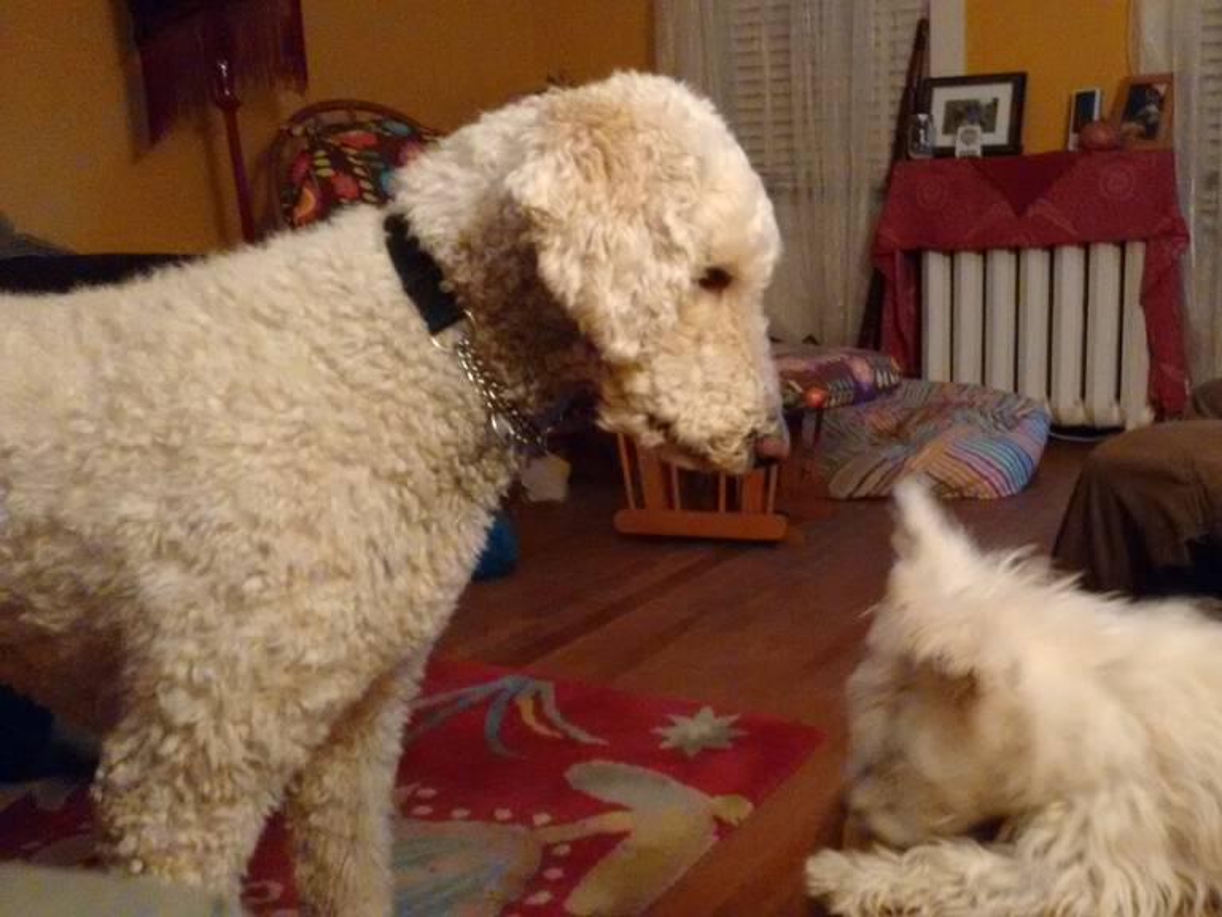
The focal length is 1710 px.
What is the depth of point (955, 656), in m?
2.037
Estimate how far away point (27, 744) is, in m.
3.044
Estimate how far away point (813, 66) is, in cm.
547.9
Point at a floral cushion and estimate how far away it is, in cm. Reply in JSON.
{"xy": [934, 443], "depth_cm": 470.0}
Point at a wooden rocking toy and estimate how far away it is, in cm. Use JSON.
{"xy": [696, 500], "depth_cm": 435.0}
